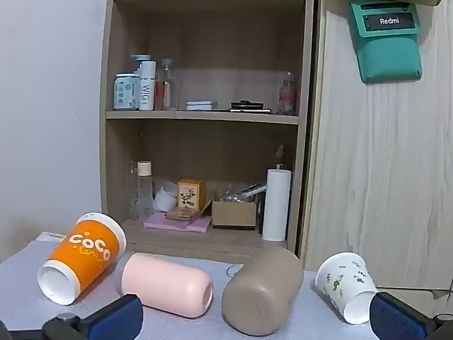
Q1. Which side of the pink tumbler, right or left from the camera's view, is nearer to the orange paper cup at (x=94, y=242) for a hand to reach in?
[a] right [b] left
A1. b

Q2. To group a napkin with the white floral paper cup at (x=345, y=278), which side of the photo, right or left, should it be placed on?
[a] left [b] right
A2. b

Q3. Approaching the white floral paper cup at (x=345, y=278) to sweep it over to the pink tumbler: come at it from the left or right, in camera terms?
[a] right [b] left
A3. a

